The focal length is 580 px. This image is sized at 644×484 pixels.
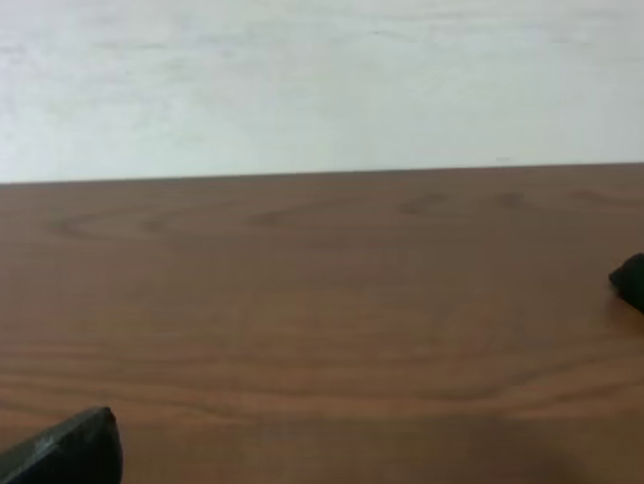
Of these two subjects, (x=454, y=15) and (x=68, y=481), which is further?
(x=454, y=15)

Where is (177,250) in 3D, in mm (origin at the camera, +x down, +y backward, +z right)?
(8, -512, -120)

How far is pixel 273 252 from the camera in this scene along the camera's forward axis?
19.34 inches

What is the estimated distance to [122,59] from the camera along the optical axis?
0.590 meters

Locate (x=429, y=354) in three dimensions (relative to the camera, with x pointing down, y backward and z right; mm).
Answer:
(71, -359, 68)

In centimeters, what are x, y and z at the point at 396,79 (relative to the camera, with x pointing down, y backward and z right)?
(-15.7, -55.8, 7.4)

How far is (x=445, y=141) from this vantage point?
585mm

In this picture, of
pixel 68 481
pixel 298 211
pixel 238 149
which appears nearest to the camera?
pixel 68 481

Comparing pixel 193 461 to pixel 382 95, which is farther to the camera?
pixel 382 95

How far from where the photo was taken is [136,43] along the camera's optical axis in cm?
58.0

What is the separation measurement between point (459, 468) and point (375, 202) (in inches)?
12.14

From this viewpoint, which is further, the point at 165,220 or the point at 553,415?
the point at 165,220

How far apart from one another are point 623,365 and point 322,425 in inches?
7.19

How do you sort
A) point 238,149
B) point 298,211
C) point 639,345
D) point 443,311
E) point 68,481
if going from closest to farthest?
point 68,481
point 639,345
point 443,311
point 298,211
point 238,149

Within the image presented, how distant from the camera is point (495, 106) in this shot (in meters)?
0.559

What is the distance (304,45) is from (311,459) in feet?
1.283

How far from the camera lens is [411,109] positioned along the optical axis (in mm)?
572

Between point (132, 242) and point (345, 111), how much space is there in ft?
0.764

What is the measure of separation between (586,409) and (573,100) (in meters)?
0.354

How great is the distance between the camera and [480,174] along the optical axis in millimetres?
584

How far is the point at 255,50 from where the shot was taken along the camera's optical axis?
22.22 inches

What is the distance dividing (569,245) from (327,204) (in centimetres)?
22.7

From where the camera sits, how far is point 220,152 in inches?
24.62
